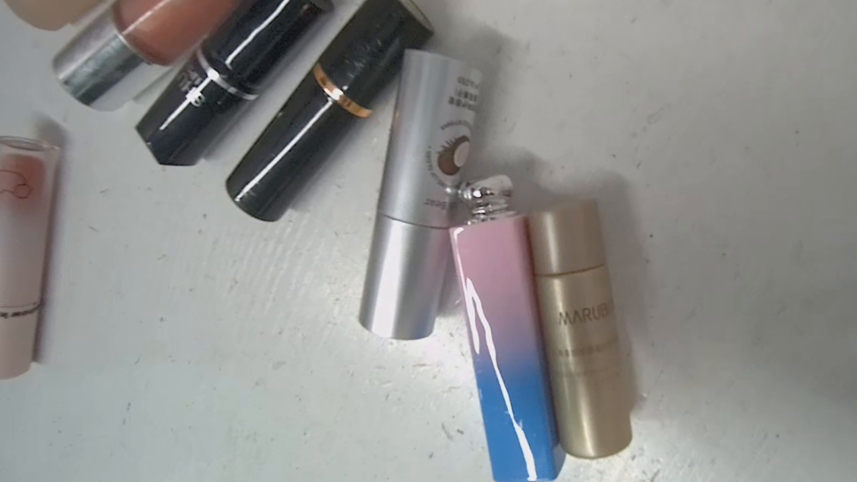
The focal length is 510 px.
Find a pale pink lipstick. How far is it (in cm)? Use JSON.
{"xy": [14, 258], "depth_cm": 19.7}
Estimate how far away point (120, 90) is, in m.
0.179
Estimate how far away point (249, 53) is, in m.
0.157
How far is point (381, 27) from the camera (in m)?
0.143
